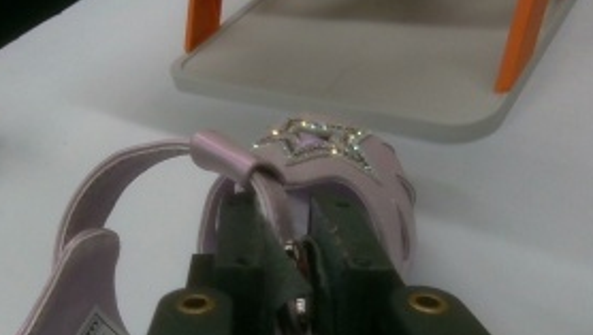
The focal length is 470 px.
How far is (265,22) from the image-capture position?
0.39 meters

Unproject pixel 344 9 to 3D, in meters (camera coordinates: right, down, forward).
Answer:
(0.036, -0.122, 0.374)

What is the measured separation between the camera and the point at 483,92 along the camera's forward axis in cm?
25.8

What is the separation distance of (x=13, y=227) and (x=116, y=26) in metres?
0.28

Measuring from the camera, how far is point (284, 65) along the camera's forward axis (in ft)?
1.08

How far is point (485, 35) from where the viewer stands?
302mm

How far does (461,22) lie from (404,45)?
41 mm

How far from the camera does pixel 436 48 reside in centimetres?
30.3

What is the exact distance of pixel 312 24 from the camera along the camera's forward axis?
0.37 metres

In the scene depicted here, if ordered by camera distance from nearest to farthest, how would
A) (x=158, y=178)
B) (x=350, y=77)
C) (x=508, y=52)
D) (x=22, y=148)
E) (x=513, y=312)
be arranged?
(x=513, y=312) → (x=508, y=52) → (x=158, y=178) → (x=350, y=77) → (x=22, y=148)

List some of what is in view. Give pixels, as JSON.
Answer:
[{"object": "star", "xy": [316, 141]}]

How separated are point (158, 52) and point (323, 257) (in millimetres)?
367

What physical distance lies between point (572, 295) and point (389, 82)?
0.15m

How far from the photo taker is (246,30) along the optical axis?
1.256ft

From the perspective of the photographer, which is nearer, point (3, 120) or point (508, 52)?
point (508, 52)

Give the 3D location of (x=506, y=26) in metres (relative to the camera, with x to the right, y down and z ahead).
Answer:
(0.126, -0.085, 0.304)

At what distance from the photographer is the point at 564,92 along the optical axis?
0.26m
